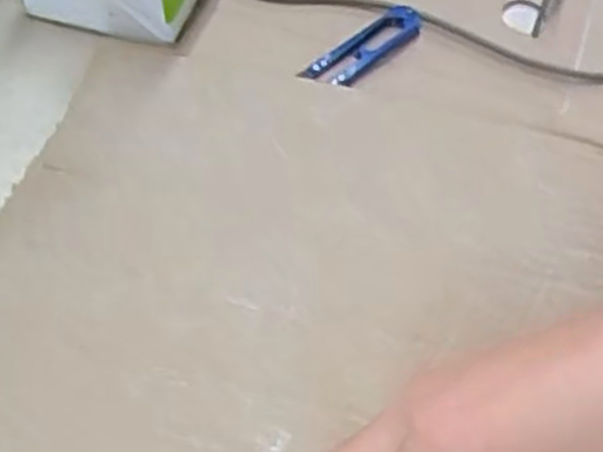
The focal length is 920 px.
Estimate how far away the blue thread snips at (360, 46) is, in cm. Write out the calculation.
Edge pixels: (313, 80), (412, 9)
Real span ≈ 6.6 cm
Apparent span = √((412 − 313)² + (80 − 9)²) = 122 px
Distance from the camera = focal length × real span ÷ apparent span = 920 × 6.6 ÷ 122 = 49.8 cm
